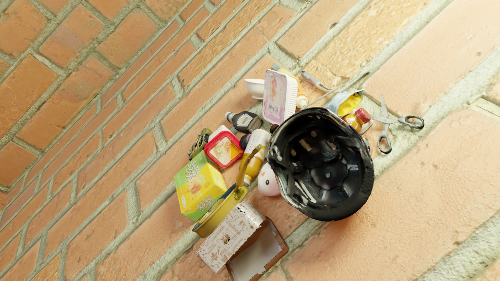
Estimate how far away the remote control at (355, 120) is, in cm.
99.6
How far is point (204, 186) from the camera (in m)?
1.21
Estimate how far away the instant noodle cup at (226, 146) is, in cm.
125.7
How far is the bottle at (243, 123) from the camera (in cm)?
132.4
